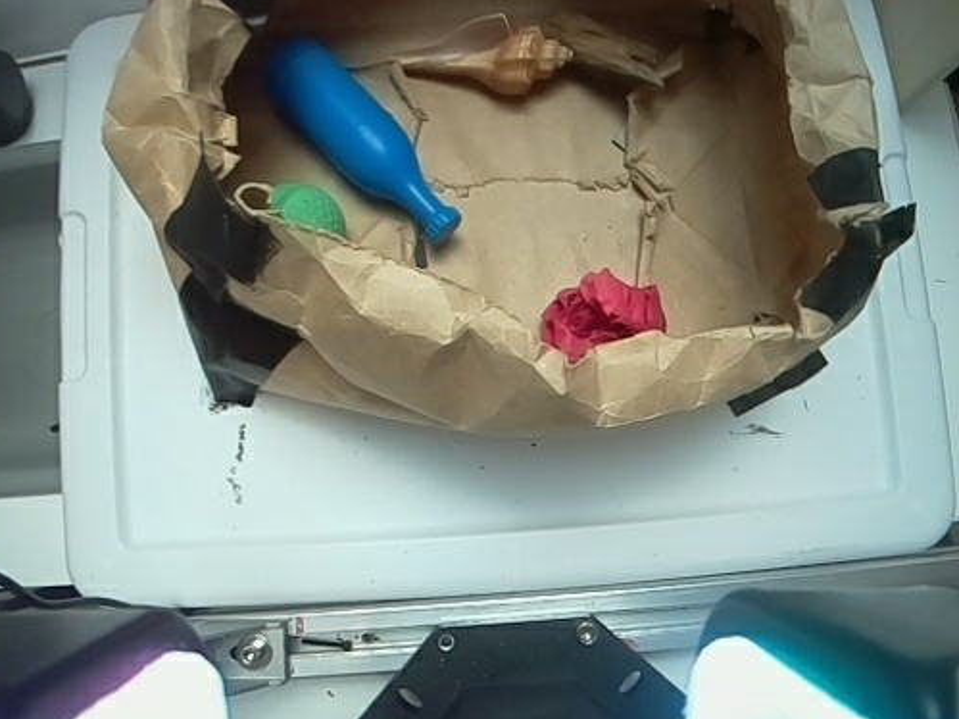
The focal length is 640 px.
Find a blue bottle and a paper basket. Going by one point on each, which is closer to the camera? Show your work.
Blue bottle: pixel (358, 139), depth ≈ 27.4 cm
Paper basket: pixel (489, 366), depth ≈ 18.4 cm
Depths: 18.4 < 27.4
Answer: paper basket
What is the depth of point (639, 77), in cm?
27.4
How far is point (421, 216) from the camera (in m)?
0.276
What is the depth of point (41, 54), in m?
0.331
